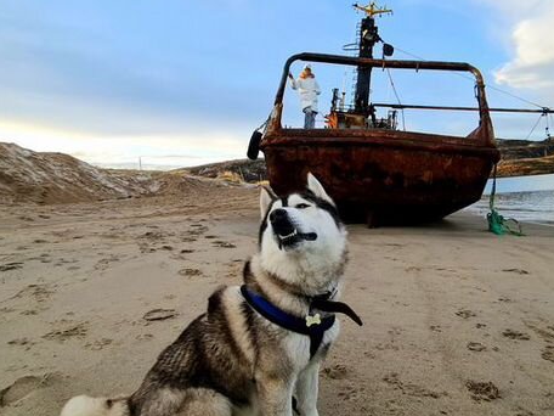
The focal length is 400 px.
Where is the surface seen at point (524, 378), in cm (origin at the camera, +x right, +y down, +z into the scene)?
(154, 105, 244)

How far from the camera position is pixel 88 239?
6.99 meters

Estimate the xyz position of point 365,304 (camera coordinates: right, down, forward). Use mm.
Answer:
(851, 909, 3842)

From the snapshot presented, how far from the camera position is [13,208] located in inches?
417

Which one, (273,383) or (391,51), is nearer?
(273,383)

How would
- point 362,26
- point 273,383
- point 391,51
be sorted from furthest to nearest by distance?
point 362,26
point 391,51
point 273,383

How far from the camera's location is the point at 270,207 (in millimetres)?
2418

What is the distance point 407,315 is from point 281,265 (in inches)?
76.3

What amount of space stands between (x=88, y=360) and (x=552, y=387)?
2.95m

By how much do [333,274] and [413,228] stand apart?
719 cm

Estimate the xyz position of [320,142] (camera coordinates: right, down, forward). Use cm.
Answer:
(84, -124, 754)

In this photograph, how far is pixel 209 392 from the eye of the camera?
189cm

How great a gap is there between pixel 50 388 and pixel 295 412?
146 centimetres

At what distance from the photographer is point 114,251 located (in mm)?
6032

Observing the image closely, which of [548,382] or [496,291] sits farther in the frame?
[496,291]

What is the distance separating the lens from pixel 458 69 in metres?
8.01

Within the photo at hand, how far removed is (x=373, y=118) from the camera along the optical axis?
1348cm

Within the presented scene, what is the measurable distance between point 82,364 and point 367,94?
15.2 m

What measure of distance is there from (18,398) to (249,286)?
154 cm

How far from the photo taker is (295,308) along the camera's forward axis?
1959mm

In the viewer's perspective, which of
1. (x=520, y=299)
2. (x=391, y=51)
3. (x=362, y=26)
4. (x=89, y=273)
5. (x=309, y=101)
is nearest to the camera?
(x=520, y=299)

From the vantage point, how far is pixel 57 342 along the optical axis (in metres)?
3.20

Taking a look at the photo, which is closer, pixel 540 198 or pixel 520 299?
pixel 520 299
